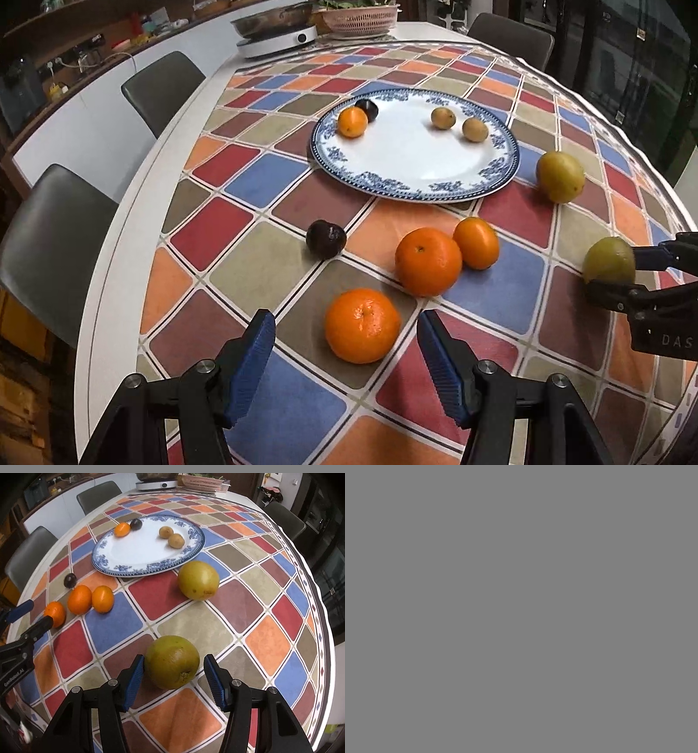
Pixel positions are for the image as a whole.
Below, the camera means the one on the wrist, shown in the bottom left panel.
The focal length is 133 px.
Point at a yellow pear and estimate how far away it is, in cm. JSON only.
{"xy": [198, 580], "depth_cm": 13.1}
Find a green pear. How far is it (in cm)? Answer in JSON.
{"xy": [172, 662], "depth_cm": 9.6}
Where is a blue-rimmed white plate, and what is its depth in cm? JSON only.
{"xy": [121, 570], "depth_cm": 17.4}
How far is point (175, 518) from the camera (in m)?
0.241
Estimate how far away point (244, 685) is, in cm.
6.8
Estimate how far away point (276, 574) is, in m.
0.199
